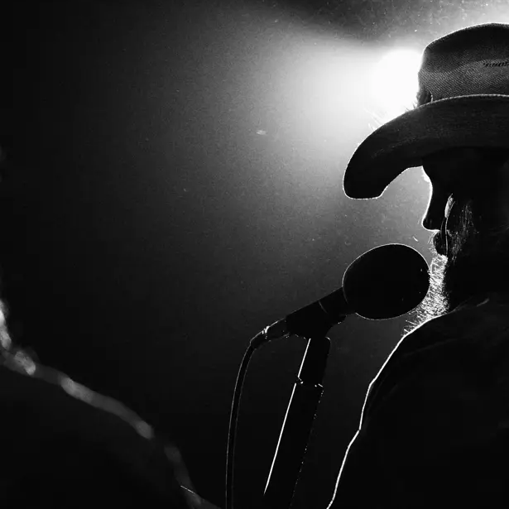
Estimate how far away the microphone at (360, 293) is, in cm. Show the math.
Edges: (252, 340), (422, 301)
Physical size across the line of sight ~ 18.3 cm
Size in pixels = sqrt((422 - 252)**2 + (340 - 301)**2) = 174 px
Focal length ~ 8970 px
Depth = focal length * physical size / size in pixels = 8970 * 18.3 / 174 = 943.4 cm
